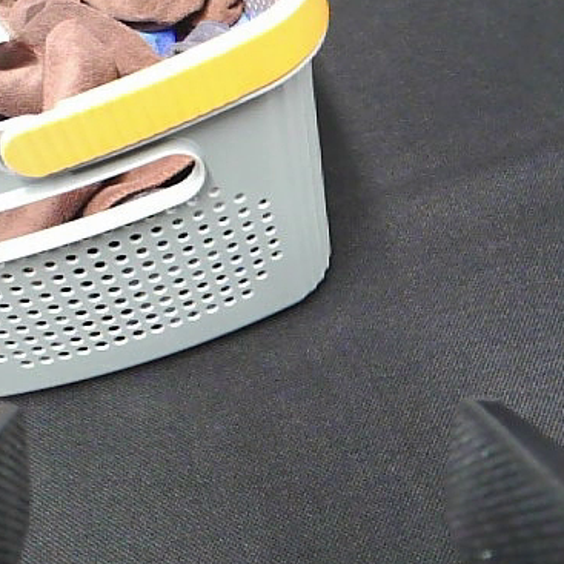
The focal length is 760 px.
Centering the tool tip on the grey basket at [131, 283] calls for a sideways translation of 0.048 meters to the left.
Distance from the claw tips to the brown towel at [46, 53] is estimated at 0.336 meters.
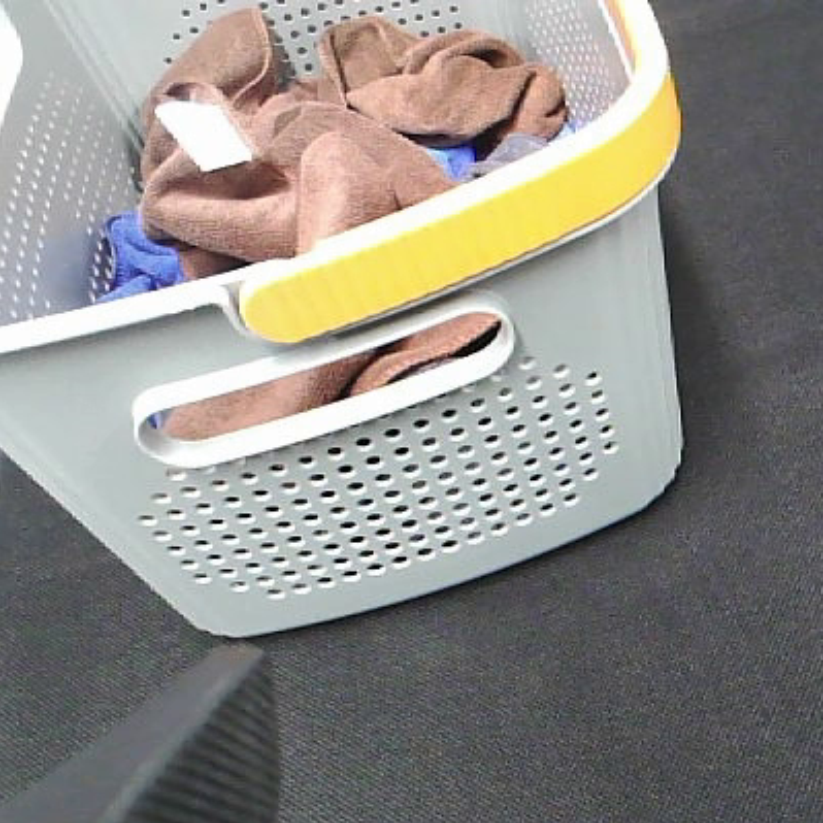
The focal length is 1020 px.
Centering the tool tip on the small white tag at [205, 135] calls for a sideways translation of 0.131 meters to the left.
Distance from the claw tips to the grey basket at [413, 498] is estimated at 0.263 meters.
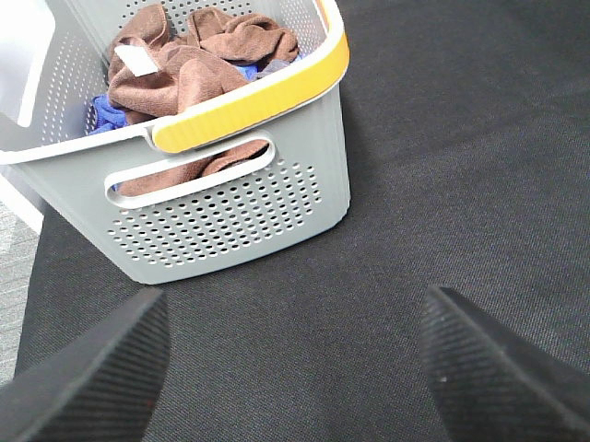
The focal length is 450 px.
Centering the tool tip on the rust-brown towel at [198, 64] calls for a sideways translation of 0.081 meters to the left.
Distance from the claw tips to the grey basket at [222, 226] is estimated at 0.266 meters.
